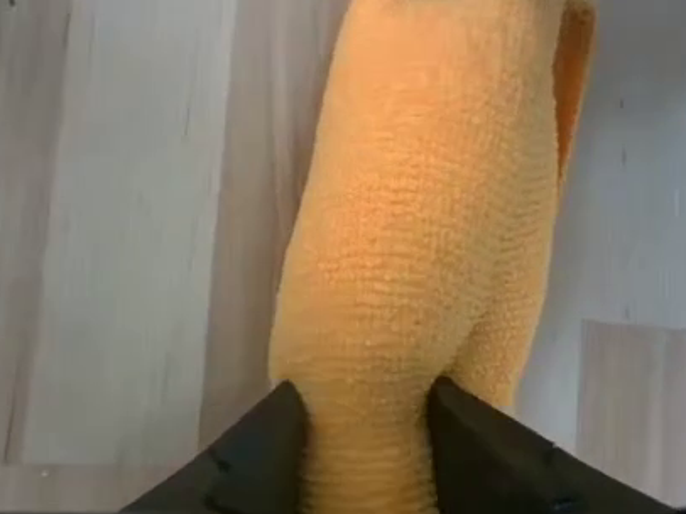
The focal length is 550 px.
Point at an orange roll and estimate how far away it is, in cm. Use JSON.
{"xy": [365, 345], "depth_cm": 9.3}
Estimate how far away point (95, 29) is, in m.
0.101
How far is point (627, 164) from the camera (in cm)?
12.4
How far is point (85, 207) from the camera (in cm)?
10.1
